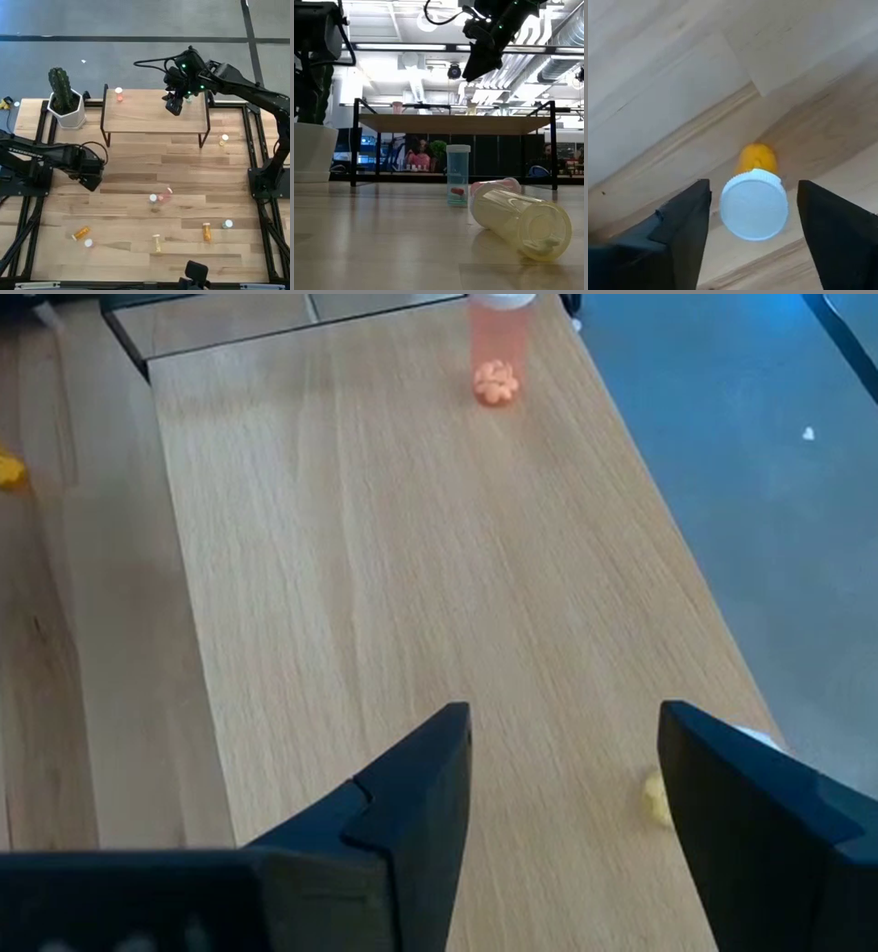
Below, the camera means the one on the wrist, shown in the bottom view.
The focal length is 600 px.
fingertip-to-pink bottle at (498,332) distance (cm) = 19.0
